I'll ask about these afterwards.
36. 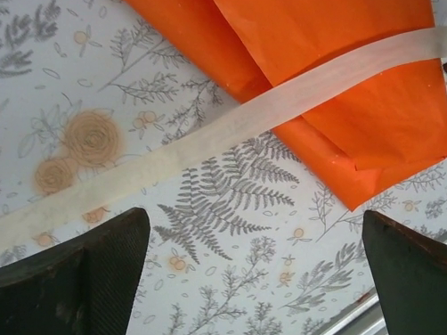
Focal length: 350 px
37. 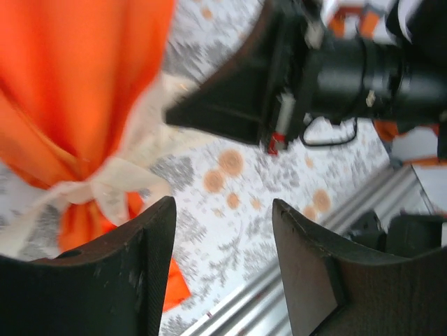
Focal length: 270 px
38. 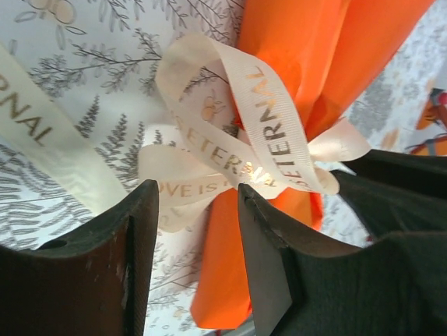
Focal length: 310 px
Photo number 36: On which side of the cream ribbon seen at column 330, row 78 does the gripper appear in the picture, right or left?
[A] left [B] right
A
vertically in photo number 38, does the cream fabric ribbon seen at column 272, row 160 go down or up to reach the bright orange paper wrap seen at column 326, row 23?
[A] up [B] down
A
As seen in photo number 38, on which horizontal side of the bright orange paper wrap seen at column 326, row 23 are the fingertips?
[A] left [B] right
A
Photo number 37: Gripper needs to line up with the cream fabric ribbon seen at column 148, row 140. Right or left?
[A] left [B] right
A
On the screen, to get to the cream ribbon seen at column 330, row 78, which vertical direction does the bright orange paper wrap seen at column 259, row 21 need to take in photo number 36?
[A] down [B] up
A
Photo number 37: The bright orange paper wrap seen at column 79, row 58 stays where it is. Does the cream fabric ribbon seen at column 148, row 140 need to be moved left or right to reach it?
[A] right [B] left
B
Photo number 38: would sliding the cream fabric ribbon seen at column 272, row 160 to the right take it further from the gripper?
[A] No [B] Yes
B
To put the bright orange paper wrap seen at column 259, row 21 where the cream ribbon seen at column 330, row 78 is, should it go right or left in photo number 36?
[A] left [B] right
B
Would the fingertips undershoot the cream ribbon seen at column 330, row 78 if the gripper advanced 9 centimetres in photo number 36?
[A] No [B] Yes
B
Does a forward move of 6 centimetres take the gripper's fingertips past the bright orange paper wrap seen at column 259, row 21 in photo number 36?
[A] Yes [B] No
B
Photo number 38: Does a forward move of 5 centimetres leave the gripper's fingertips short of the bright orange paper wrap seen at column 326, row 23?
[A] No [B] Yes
B
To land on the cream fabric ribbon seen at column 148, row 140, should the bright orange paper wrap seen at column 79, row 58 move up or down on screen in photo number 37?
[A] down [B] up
A
